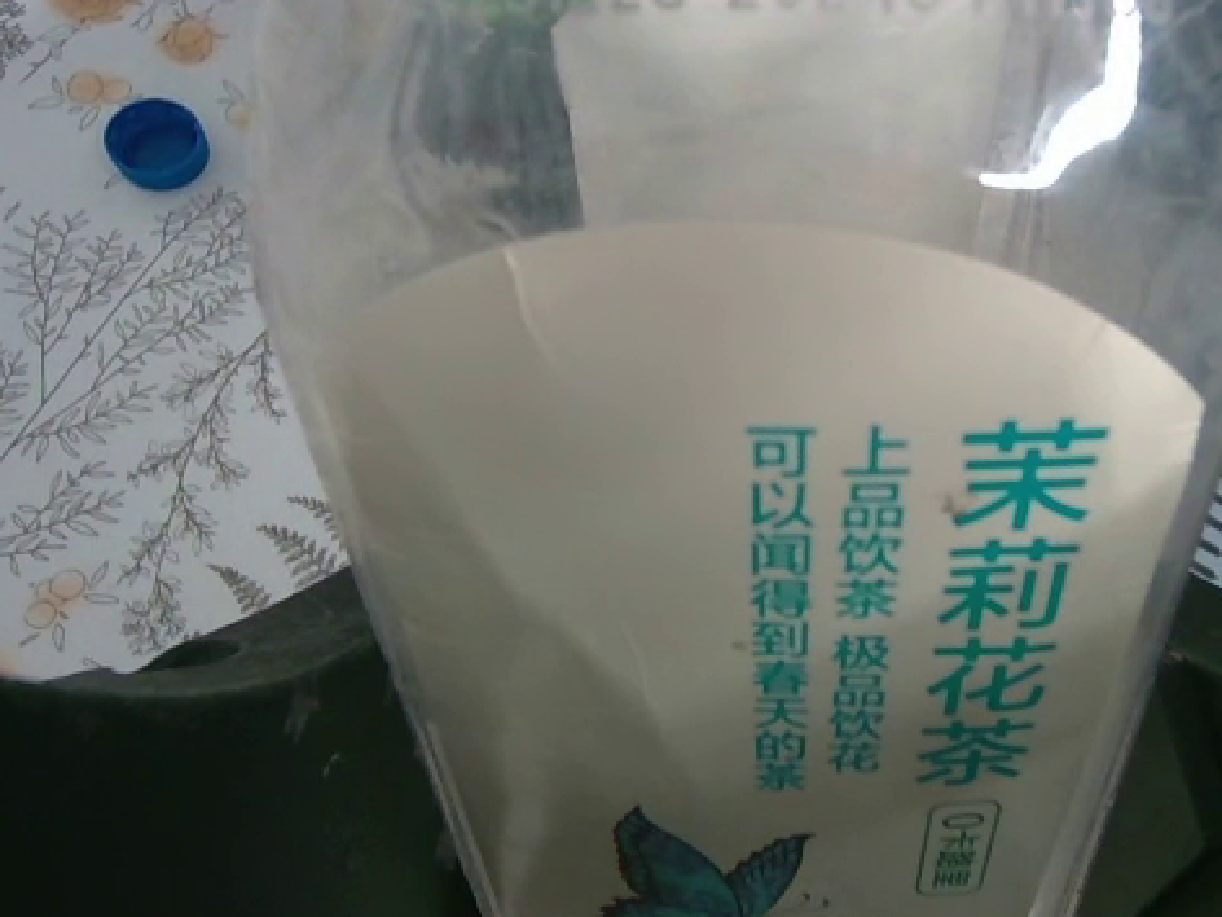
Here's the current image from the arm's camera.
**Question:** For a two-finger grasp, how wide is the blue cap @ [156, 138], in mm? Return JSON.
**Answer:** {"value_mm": 30}

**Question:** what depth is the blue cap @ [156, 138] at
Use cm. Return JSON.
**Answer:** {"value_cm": 36}

